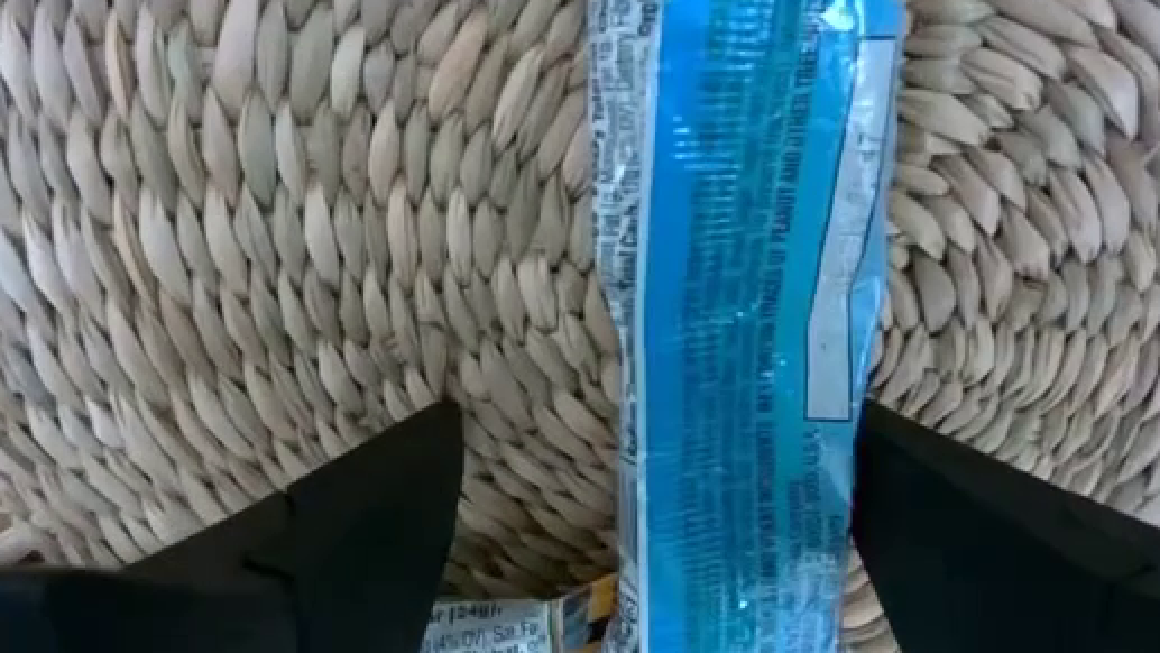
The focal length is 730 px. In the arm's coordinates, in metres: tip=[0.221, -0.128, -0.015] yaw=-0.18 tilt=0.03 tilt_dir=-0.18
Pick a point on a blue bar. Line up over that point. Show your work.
Blue bar: pixel (649, 458)
Going straight down, the gripper lands at: (656, 437)
Error right in the picture: about -0.003 m
Error up in the picture: about 0.009 m, ignoring height (the point only appears below the landing spot because of the viewpoint)
Picture right, in the arm's axes = (cos(yaw), sin(yaw)) = (cos(-0.18), sin(-0.18)) = (0.984, -0.179)
Picture up, in the arm's axes = (-sin(yaw), cos(yaw)) = (0.179, 0.984)
Move = error right * picture right + error up * picture up = -0.003 * (0.984, -0.179) + 0.009 * (0.179, 0.984) = (-0.001, 0.009) m
Target = tip + move = (0.221, -0.128) + (-0.001, 0.009) = (0.220, -0.119) m
Distance to move = sqrt((-0.001)^2 + 0.009^2) = 0.009 m
Lined up before the move (within 0.02 m)? 0.009 < 0.02, so yes
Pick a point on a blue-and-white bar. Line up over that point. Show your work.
Blue-and-white bar: pixel (739, 167)
Going straight down, the gripper lands at: (656, 437)
Error right in the picture: about 0.006 m
Error up in the picture: about 0.043 m
Picture right, in the arm's axes = (cos(yaw), sin(yaw)) = (cos(-0.18), sin(-0.18)) = (0.984, -0.179)
Picture up, in the arm's axes = (-sin(yaw), cos(yaw)) = (0.179, 0.984)
Move = error right * picture right + error up * picture up = 0.006 * (0.984, -0.179) + 0.043 * (0.179, 0.984) = (0.014, 0.041) m
Target = tip + move = (0.221, -0.128) + (0.014, 0.041) = (0.235, -0.087) m
Distance to move = sqrt(0.014^2 + 0.041^2) = 0.043 m
Lined up before the move (within 0.02 m)? 0.043 >= 0.02, so no
